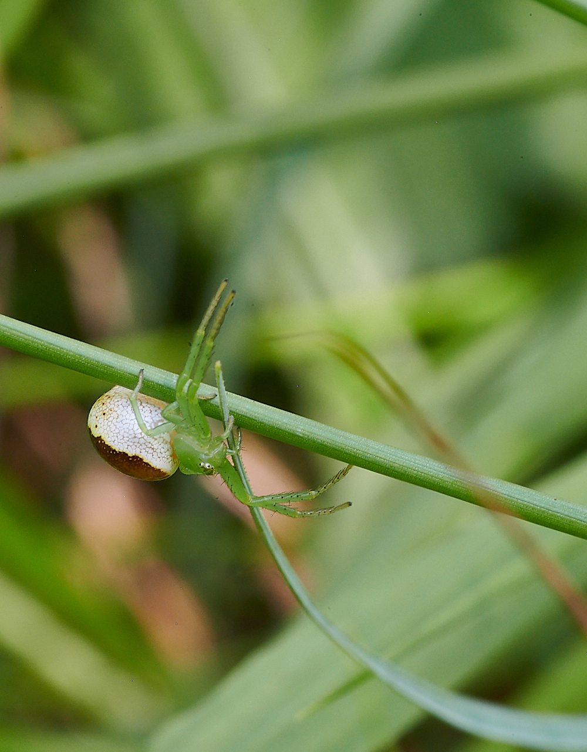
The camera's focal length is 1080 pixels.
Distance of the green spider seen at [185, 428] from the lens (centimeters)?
That's 4.9 centimetres.

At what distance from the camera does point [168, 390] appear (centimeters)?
About 4.3 centimetres from the camera.

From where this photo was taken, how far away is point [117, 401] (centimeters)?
I'd say 4.9 centimetres.

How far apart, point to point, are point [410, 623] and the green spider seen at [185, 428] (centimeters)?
Best guess: 1.6 centimetres.

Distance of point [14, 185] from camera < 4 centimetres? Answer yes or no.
no

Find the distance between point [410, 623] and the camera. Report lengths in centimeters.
Roughly 5.6 centimetres.

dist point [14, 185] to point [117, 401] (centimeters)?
Just about 1.7 centimetres.

